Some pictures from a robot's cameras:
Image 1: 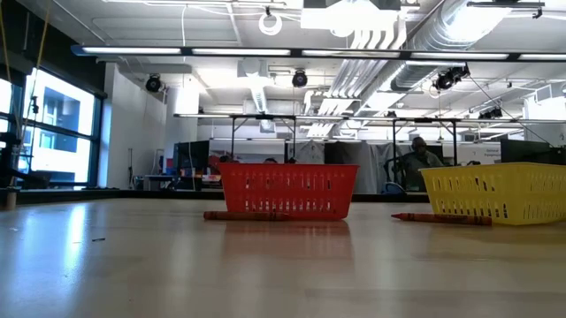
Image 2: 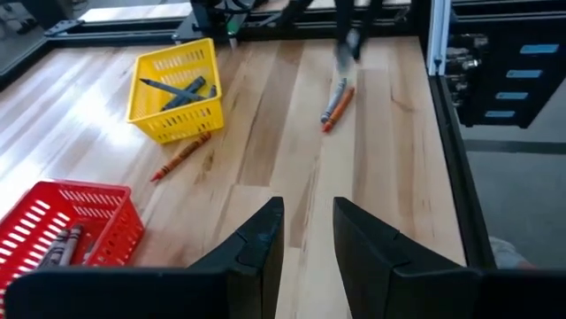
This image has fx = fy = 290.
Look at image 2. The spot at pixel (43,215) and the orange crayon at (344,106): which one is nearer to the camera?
the spot at pixel (43,215)
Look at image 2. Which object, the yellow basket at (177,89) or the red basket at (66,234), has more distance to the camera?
the yellow basket
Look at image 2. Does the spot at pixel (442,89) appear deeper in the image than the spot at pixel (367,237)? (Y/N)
Y
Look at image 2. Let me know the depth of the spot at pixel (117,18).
65 cm
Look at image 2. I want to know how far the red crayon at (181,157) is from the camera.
35 cm
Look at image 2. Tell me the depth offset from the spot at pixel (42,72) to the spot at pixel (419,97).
-18 cm
